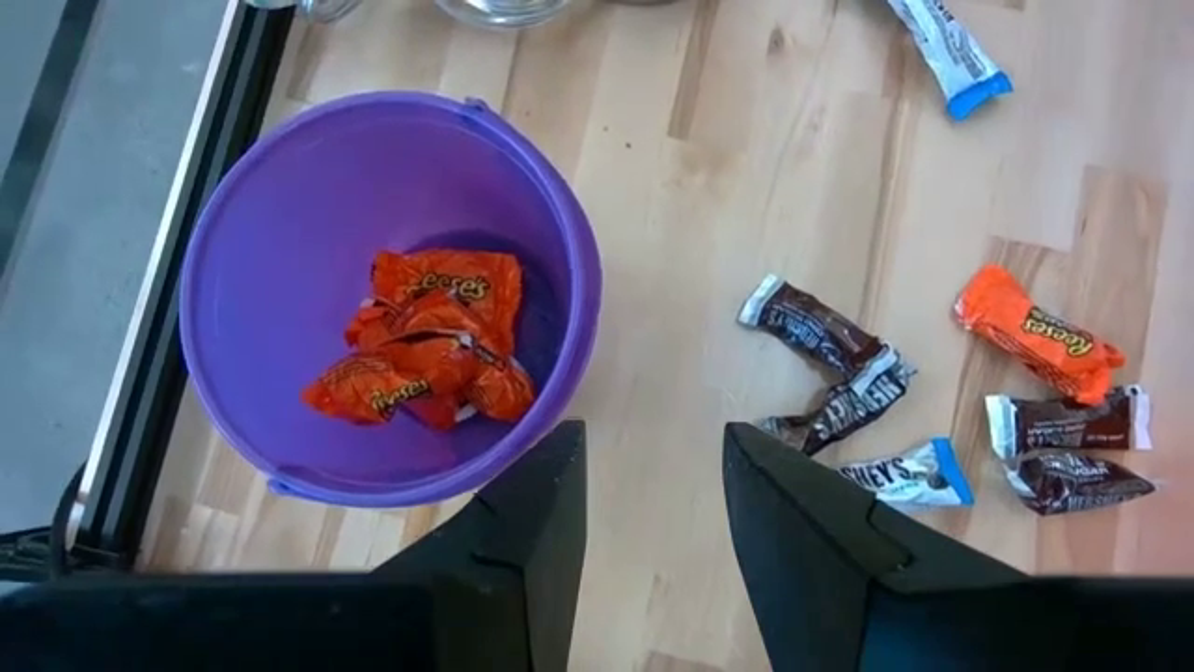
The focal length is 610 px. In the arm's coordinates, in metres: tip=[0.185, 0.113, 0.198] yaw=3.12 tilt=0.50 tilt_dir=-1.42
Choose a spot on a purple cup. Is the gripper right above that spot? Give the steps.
Purple cup: pixel (280, 280)
Spot straight below the gripper: (660, 435)
Offset right in the picture ≈ -0.158 m
Offset up in the picture ≈ 0.065 m
Picture right, in the arm's axes = (cos(yaw), sin(yaw)) = (cos(3.12), sin(3.12)) = (-1.000, 0.022)
Picture up, in the arm's axes = (-sin(yaw), cos(yaw)) = (-0.022, -1.000)
Move = offset right × picture right + offset up × picture up = -0.158 × (-1.000, 0.022) + 0.065 × (-0.022, -1.000) = (0.157, -0.068) m
Target = tip + move = (0.185, 0.113) + (0.157, -0.068) = (0.342, 0.045) m
Length of the move = √(0.157² + (-0.068)²) = 0.171 m
Lined up (within 0.02 m)? 0.171 ≥ 0.02, so no
